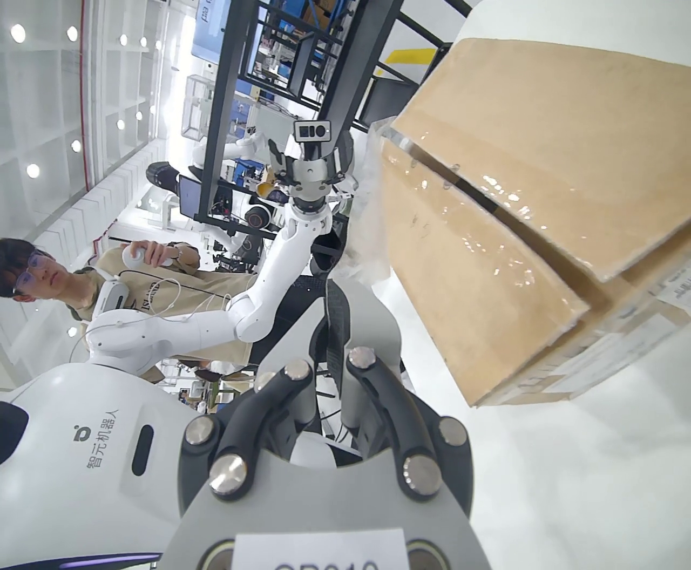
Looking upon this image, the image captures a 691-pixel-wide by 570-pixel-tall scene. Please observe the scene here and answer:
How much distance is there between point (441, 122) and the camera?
0.28m

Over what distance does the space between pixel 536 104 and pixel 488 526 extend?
464mm

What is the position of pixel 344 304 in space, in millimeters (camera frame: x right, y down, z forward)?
(3, 8, 100)

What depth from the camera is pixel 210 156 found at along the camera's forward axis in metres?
0.71

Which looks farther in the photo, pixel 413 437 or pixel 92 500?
pixel 92 500

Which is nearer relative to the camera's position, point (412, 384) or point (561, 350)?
point (561, 350)

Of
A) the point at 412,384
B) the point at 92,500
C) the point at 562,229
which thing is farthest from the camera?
the point at 412,384

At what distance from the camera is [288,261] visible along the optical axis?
23.31 inches

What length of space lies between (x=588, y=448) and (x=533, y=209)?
25.9 cm

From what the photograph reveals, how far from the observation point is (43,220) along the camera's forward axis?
3364 mm

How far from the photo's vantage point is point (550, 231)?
6.10 inches

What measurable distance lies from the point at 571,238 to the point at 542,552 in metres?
0.35

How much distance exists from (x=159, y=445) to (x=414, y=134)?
536 millimetres

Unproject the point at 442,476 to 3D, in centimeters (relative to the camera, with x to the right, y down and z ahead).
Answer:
(2.5, 4.5, 6.0)

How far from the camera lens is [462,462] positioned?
0.06 meters

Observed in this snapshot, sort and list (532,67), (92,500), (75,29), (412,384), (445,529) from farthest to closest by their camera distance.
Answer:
(75,29) > (412,384) > (92,500) > (532,67) > (445,529)

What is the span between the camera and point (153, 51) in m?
3.87

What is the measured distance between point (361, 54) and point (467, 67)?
64.4cm

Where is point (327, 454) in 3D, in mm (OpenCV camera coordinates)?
(-17, 356, 553)

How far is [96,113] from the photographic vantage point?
3.57 metres

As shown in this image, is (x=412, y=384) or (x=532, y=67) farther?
(x=412, y=384)

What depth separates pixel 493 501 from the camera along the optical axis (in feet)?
1.04

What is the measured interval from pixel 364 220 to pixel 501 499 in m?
0.41
